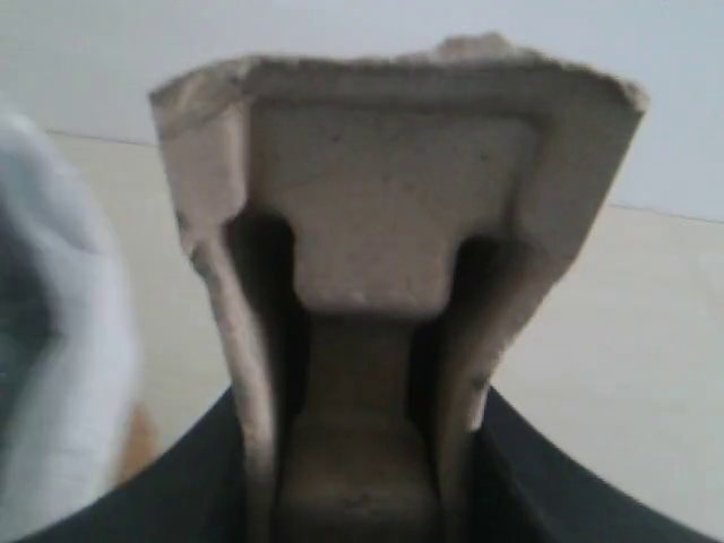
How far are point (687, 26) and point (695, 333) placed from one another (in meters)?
0.276

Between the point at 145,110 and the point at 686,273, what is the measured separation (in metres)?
0.563

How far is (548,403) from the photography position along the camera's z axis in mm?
461

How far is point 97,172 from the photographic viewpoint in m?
0.542

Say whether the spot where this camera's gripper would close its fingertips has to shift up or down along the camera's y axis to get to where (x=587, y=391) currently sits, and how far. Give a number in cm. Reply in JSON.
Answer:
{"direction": "down", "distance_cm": 8.9}

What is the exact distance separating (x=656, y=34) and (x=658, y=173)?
17.2cm

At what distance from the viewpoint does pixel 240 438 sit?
0.275 feet

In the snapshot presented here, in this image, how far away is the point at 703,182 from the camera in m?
0.603

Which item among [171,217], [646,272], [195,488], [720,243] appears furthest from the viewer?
[720,243]

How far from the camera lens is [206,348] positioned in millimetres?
448

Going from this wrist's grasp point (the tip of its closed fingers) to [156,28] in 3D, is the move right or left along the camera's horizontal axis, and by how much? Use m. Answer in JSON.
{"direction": "left", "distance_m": 0.165}

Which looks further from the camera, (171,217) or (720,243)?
(720,243)

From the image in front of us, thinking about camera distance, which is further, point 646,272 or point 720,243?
point 720,243

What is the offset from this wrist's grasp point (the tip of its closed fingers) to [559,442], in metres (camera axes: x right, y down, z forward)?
(0.157, 0.121, 0.320)

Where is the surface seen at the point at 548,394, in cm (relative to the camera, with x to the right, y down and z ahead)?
(15.6, 12.2, 46.6)

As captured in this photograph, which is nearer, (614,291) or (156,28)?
(156,28)

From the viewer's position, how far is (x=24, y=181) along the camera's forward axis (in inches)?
9.10

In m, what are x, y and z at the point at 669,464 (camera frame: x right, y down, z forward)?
(0.242, 0.170, 0.441)

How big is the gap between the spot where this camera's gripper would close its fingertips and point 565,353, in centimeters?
42.0

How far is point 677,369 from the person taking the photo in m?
0.501

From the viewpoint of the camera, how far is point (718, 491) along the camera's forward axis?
432mm

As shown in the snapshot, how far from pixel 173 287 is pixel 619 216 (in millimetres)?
473

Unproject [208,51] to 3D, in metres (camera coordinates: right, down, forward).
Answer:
(-0.128, -0.166, 0.473)

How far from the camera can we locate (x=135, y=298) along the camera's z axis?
18.38 inches

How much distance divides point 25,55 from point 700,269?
67.5 centimetres

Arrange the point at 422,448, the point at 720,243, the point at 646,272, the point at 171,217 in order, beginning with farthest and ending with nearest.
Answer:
the point at 720,243
the point at 646,272
the point at 171,217
the point at 422,448

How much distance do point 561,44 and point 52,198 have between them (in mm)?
414
